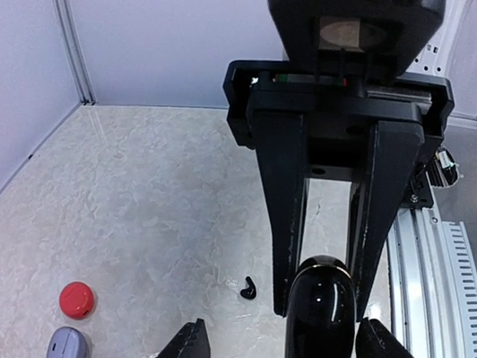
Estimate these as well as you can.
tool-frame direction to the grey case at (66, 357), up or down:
down
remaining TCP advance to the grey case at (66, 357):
8.1 centimetres
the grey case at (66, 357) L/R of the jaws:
left
